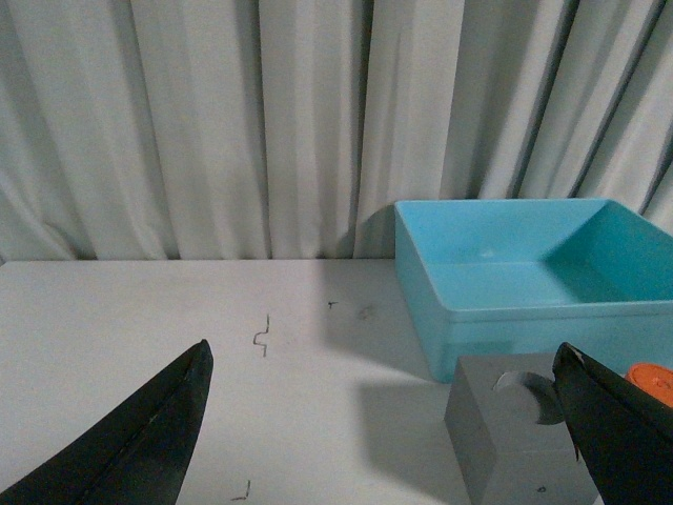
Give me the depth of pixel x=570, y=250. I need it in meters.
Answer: 0.625 meters
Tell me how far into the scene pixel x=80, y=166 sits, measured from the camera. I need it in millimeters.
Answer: 526 millimeters
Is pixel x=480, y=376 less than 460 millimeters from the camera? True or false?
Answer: True
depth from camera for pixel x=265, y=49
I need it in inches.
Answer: 18.0 inches
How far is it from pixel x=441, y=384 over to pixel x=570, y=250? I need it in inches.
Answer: 13.4 inches
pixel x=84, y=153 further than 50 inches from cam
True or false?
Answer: False
